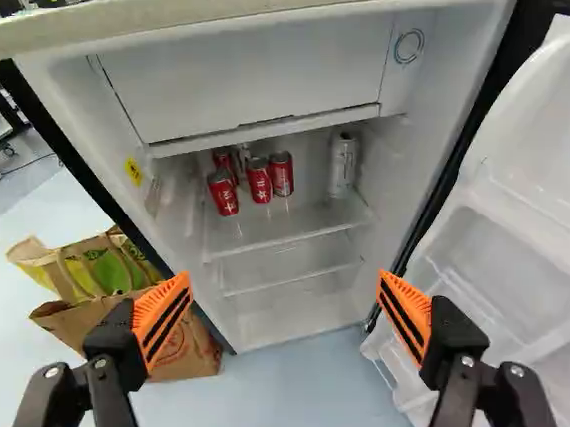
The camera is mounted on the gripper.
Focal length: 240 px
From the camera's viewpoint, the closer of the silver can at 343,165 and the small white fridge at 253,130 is the small white fridge.
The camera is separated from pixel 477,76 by 0.255 metres.
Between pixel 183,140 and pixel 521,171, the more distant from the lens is pixel 183,140.
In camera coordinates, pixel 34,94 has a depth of 0.188 metres.
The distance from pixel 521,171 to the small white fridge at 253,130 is 0.307 metres.
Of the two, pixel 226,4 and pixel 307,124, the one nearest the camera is pixel 226,4.
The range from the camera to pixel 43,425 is 0.075 metres.
